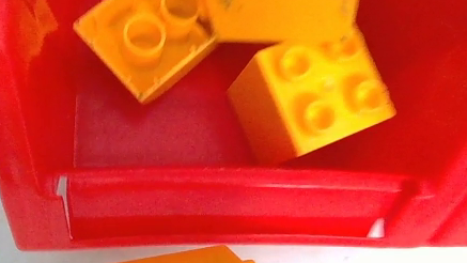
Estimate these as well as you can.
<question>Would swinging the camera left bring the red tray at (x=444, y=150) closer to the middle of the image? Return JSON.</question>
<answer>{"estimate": "no"}</answer>
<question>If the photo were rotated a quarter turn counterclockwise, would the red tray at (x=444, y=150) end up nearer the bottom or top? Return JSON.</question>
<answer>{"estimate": "top"}</answer>
